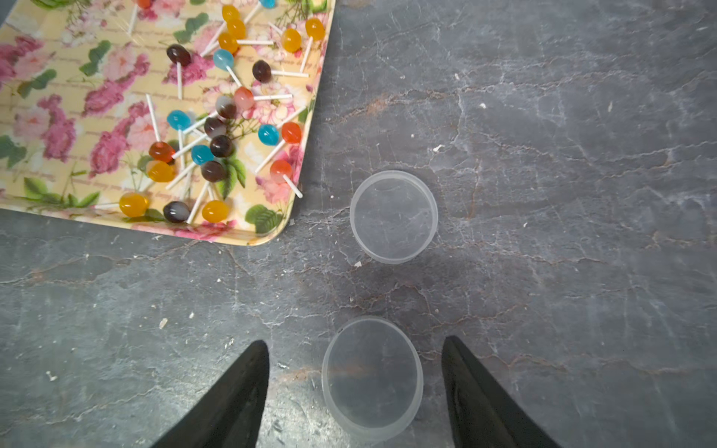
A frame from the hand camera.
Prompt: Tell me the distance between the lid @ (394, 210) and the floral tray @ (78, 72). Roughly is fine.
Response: 30cm

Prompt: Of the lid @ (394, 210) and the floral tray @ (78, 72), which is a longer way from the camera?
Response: the floral tray

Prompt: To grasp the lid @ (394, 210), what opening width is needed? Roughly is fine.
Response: 6cm

